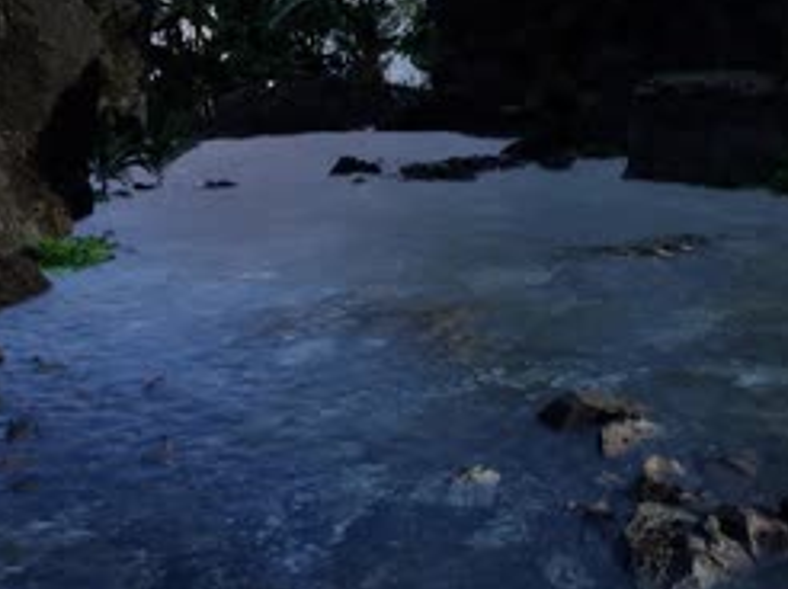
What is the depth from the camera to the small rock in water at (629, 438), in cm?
471.1
